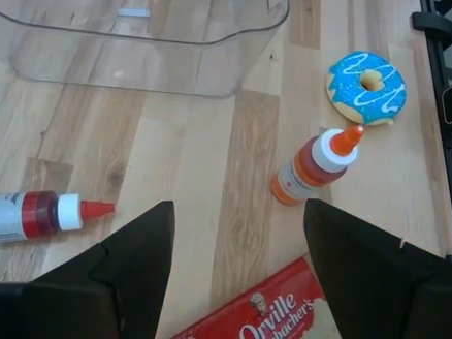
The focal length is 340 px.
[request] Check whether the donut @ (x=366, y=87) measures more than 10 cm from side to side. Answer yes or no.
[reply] no
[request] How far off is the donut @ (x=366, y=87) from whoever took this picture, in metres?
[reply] about 0.357 m
